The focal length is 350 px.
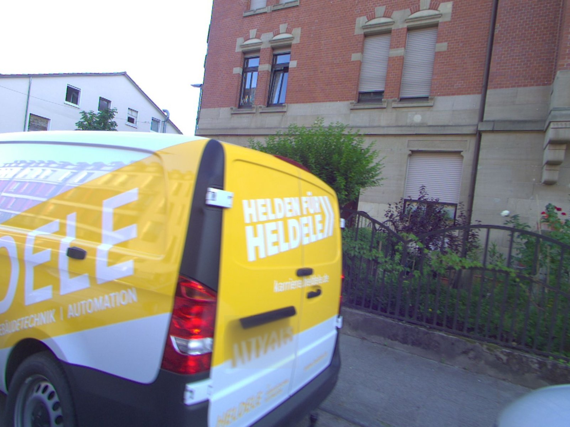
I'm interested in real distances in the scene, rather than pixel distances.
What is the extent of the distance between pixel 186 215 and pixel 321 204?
46.4 inches

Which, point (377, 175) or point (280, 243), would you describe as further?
point (377, 175)

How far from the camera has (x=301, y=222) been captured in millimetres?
2140

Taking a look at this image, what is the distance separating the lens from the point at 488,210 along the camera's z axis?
9041 millimetres

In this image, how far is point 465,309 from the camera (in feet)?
13.8

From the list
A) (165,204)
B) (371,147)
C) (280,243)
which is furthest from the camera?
(371,147)

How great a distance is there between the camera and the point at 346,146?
5.44 m

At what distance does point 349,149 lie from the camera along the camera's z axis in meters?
4.66

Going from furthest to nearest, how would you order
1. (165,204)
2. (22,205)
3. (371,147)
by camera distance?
(371,147), (22,205), (165,204)

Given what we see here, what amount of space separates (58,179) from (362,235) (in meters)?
4.57

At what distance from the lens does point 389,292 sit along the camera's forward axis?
4714 mm

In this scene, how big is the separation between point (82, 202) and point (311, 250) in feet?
4.32

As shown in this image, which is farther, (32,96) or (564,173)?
(32,96)

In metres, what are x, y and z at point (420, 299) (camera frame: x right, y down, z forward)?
(1.71, 1.05, 4.41)

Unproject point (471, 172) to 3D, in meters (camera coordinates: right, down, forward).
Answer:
(5.07, -1.07, 9.55)

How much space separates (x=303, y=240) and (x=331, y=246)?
1.61 ft

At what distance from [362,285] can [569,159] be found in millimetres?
6915

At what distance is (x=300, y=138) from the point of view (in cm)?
521

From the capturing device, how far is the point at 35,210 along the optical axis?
204 cm

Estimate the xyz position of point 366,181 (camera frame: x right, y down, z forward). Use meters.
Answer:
(1.15, -0.44, 4.99)

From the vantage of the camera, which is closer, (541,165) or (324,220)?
(324,220)

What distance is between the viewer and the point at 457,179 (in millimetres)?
9938

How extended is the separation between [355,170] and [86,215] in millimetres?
3734
